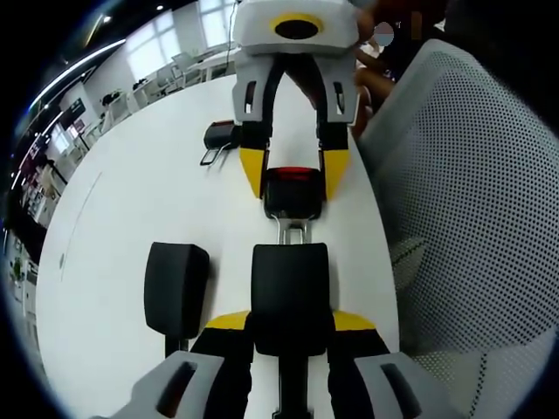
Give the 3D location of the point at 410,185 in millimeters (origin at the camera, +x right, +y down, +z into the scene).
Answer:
(128, -39, 163)

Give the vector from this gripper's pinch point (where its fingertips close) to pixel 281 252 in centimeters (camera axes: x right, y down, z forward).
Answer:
(-0.8, -3.9, 0.4)

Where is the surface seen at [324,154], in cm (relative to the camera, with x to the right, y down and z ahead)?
(3.0, -5.8, 14.6)

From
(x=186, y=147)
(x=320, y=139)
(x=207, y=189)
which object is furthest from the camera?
(x=186, y=147)

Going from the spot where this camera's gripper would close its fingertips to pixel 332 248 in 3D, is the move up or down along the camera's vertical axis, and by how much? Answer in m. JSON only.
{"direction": "up", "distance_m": 0.037}

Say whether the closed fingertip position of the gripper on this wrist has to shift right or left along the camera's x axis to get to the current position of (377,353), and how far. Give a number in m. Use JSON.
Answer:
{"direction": "right", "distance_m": 0.035}

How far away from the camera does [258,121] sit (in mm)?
137

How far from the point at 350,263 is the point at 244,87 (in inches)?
6.73

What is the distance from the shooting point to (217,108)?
0.975 ft

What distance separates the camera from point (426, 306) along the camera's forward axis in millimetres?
123

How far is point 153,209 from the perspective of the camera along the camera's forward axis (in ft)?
0.601

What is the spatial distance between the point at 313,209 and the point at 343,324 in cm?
9.5

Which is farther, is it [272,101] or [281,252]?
[272,101]

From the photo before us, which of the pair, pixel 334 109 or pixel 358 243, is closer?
pixel 334 109

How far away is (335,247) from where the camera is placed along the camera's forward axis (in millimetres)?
151

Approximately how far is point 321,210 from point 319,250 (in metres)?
0.059

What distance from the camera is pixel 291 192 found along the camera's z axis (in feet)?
0.507

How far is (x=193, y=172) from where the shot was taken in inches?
8.15

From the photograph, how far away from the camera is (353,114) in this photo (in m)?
0.127

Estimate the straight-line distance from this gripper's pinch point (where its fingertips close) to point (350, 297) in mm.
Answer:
47

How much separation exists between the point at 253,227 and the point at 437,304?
0.183 m

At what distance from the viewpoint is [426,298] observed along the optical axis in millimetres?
126

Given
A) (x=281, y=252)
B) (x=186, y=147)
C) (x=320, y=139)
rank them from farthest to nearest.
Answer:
(x=186, y=147)
(x=320, y=139)
(x=281, y=252)

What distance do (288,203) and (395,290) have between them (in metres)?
0.117

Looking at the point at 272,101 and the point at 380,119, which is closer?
the point at 272,101

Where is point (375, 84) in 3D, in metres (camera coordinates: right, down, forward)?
(0.393, -0.628, 0.600)

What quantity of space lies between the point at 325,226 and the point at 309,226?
0.014m
